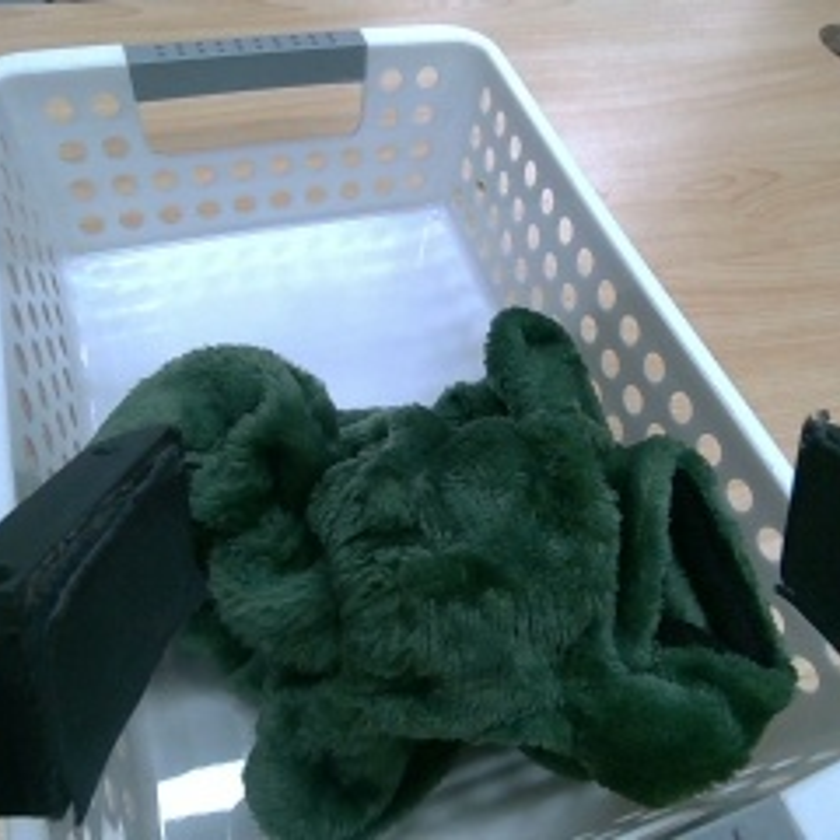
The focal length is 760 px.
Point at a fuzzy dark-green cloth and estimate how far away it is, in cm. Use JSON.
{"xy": [484, 586], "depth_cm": 14.0}
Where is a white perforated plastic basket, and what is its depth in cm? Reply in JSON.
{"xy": [341, 250], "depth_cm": 30.2}
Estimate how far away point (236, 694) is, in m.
0.20
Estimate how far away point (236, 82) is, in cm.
25.2
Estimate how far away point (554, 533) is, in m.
0.15
